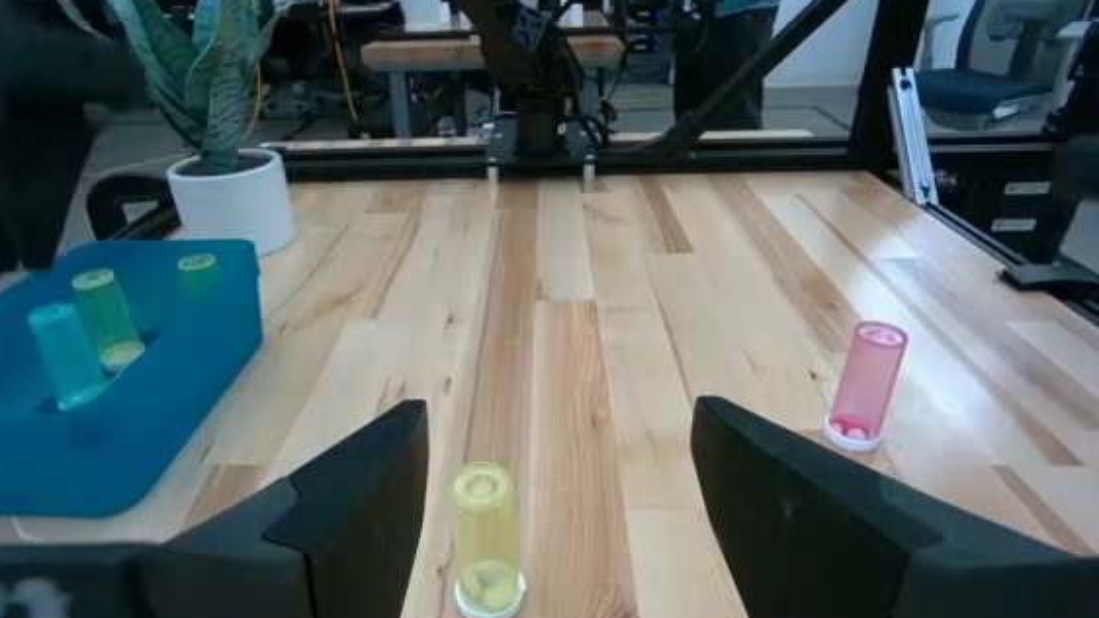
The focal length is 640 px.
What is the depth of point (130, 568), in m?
0.037
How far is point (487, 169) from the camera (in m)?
0.728
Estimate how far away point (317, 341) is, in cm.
43.3
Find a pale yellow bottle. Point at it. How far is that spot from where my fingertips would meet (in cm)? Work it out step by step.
Where the fingertips would meet: at (568, 429), depth ~ 11.0 cm
Pale yellow bottle: at (489, 587), depth ~ 23.8 cm
Forward = object depth - fingertip depth = 23.8 - 11.0 = 12.8 cm
Right of the fingertips ~ -1.7 cm
Down from the fingertips ~ 8.2 cm
Distance = sqrt(forward**2 + right**2 + down**2) = sqrt(12.8**2 + (-1.7)**2 + 8.2**2) = 15.3 cm
